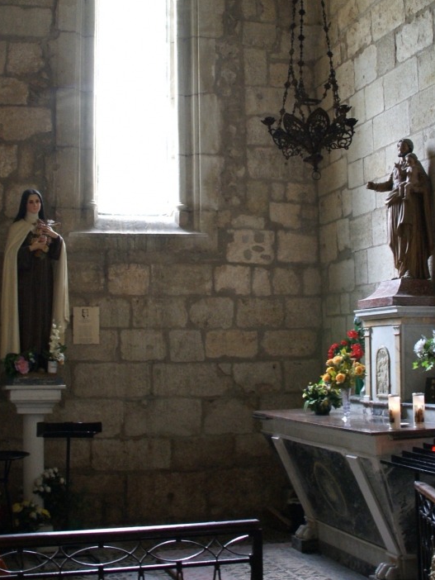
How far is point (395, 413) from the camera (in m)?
5.152
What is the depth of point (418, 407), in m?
5.176
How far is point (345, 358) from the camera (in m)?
6.070
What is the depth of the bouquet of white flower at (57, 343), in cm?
657.8
